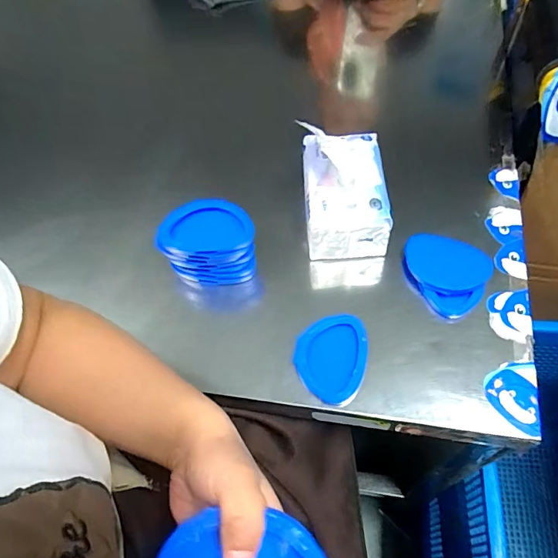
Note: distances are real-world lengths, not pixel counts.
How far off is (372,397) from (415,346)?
77 mm

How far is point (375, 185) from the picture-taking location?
0.485 m

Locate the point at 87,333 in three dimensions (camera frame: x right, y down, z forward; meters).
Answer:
(-0.143, 0.045, 0.339)

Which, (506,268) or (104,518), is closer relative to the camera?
(104,518)

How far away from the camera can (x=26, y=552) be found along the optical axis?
185 mm

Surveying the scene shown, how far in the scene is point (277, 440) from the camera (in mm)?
462

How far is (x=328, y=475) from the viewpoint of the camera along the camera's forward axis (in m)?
0.478

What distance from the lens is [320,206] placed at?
480 mm

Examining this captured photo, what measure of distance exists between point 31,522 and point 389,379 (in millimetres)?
317

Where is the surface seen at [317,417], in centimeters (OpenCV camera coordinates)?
(4.1, 14.5, 42.7)

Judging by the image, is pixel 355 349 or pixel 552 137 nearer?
pixel 355 349

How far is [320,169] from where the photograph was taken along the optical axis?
1.673 feet

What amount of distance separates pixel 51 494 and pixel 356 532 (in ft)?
1.263

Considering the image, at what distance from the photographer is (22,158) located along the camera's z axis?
1.822 metres

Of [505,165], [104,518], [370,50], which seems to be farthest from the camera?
[370,50]

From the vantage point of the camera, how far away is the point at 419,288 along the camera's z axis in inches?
18.90

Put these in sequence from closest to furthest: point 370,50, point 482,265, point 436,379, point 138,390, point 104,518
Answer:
1. point 104,518
2. point 138,390
3. point 436,379
4. point 482,265
5. point 370,50

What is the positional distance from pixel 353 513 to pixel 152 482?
0.262 meters

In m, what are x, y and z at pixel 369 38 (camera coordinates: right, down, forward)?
(0.176, -0.439, 0.875)

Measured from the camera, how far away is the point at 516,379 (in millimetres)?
404

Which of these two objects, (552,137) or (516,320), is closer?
(516,320)

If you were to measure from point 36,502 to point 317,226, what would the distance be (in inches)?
14.05

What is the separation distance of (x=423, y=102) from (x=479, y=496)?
58.11 inches
